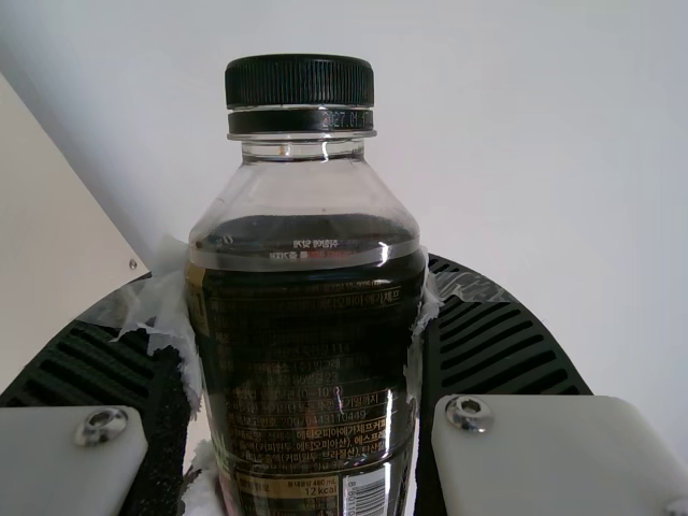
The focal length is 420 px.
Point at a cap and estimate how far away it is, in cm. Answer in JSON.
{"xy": [316, 91], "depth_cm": 9.3}
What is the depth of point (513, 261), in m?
0.654
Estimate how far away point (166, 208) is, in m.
0.618
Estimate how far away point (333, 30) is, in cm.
44.6
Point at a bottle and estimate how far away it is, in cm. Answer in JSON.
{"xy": [306, 266], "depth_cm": 8.8}
